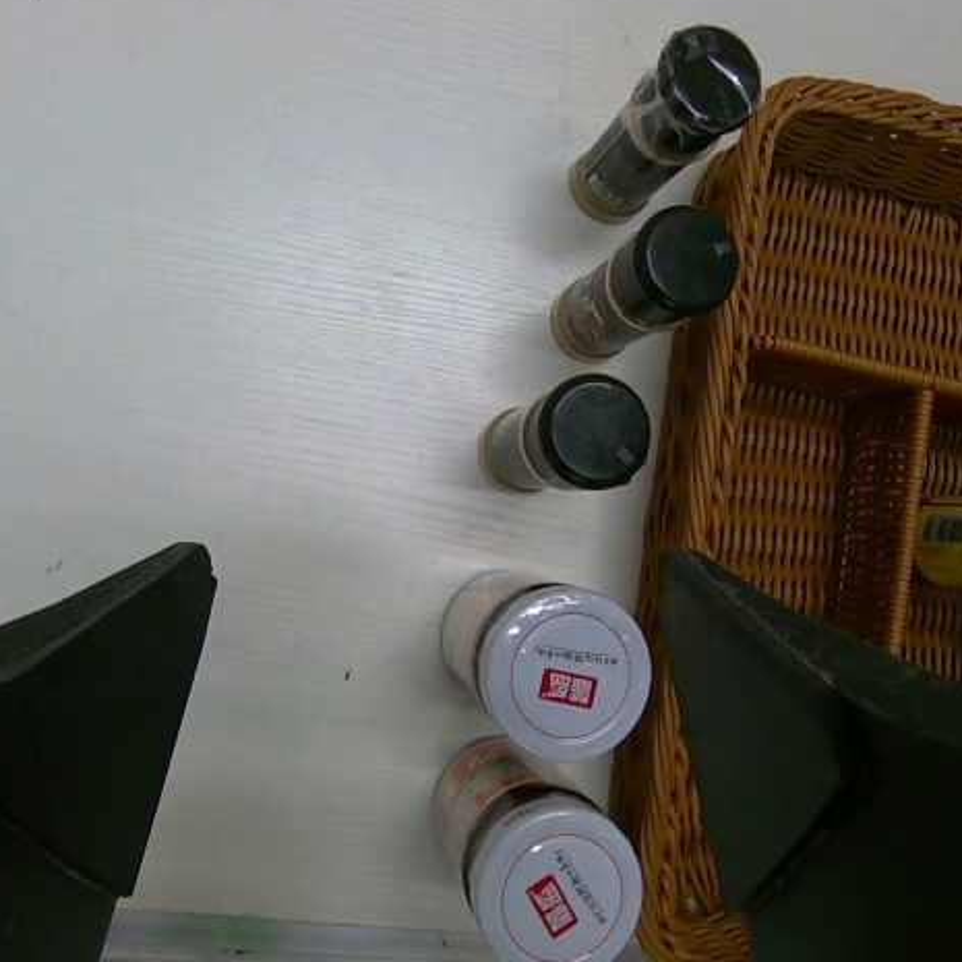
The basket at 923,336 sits 0.422 metres from the camera.
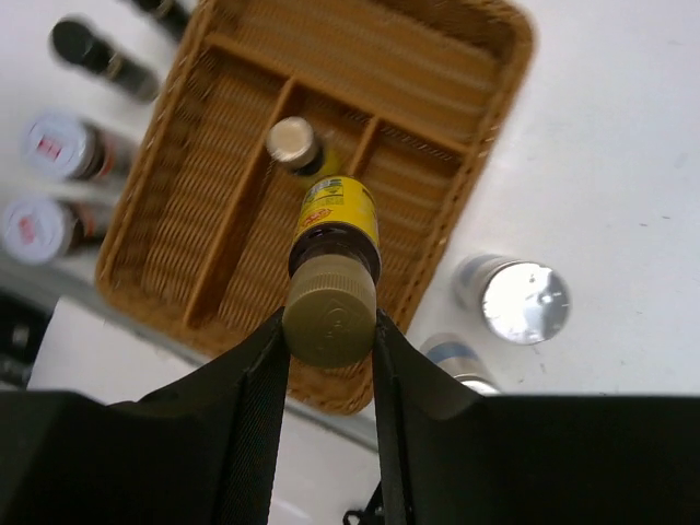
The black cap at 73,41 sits 0.348 metres from the camera.
